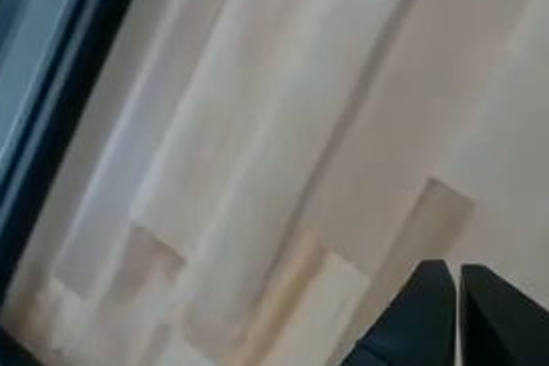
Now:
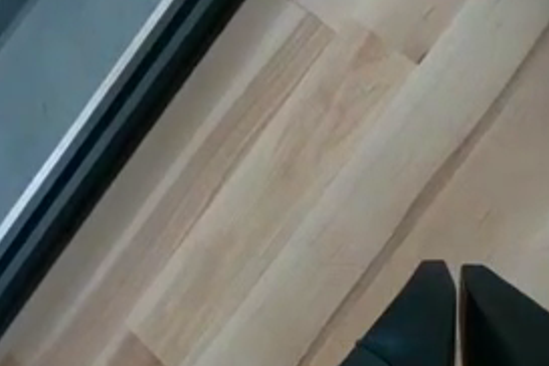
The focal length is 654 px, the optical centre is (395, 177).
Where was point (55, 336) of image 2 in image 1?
[71, 239]
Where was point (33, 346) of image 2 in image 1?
[54, 252]
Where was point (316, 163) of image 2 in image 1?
[277, 31]
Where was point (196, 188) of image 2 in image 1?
[170, 77]
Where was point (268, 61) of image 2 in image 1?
out of view
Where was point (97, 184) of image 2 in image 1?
[80, 89]
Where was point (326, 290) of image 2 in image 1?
[304, 152]
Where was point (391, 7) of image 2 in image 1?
out of view
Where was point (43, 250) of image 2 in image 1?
[43, 160]
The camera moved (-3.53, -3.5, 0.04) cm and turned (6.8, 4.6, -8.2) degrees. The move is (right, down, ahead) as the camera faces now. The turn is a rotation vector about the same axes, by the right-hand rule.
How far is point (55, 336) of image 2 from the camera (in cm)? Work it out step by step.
Same point in image 1: (71, 239)
Lens distortion: small
With the camera's turn undone = (71, 239) rotated by (-6.8, -4.6, 8.2) degrees = (-14, 269)
Parallax in x = -14 - 55 = -69 px
Pixels from centre = -14 - 395 = -409 px
Depth = (focal length * move right - pixels from centre * move ahead) / parallax = (654 * (-3.53) - (-409) * 0.04) / (-69) = (-2308.62 - (-16.36)) / (-69) = -2292.26 / (-69) = 33.2 cm
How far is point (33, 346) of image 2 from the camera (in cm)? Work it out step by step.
Same point in image 1: (54, 252)
Lens distortion: small
With the camera's turn undone = (54, 252) rotated by (-6.8, -4.6, 8.2) degrees = (-36, 280)
Parallax in x = -36 - 33 = -69 px
Pixels from centre = -36 - 395 = -431 px
Depth = (focal length * move right - pixels from centre * move ahead) / parallax = (654 * (-3.53) - (-431) * 0.04) / (-69) = (-2308.62 - (-17.24)) / (-69) = -2291.38 / (-69) = 33.2 cm
